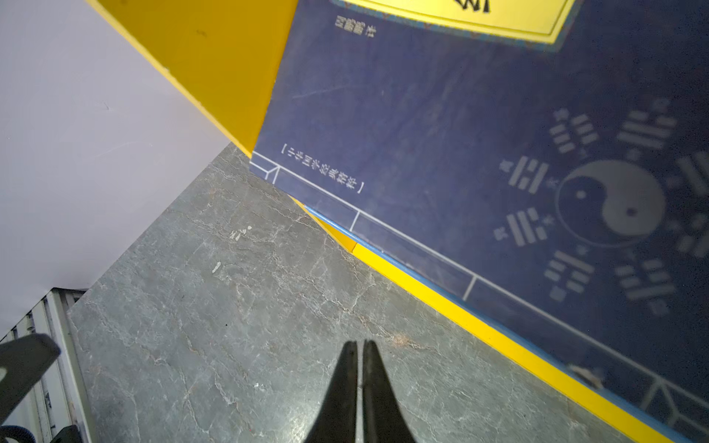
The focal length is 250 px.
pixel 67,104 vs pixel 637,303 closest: Pixel 637,303.
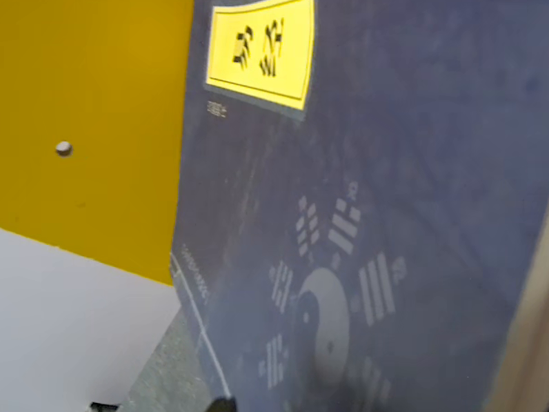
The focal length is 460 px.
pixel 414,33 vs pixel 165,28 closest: Pixel 414,33.
